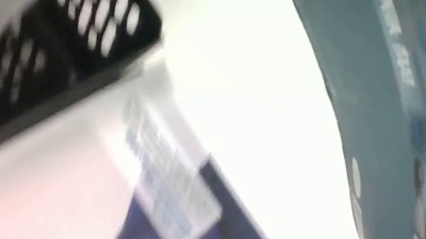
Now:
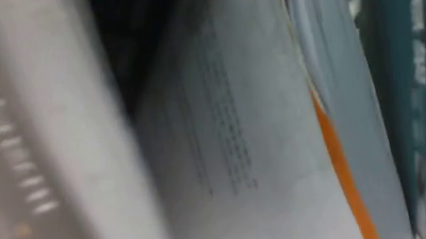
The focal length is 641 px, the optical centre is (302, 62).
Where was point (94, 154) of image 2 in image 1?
out of view
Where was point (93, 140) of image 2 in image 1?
out of view
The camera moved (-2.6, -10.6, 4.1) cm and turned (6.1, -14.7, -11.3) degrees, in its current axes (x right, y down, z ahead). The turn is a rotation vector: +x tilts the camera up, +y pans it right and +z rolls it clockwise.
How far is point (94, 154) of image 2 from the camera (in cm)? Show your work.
Same point in image 1: out of view, so can't triangulate
Depth by eye ~ 16.3 cm
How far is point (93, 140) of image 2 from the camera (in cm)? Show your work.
Same point in image 1: out of view, so can't triangulate
Depth by eye ~ 16.3 cm
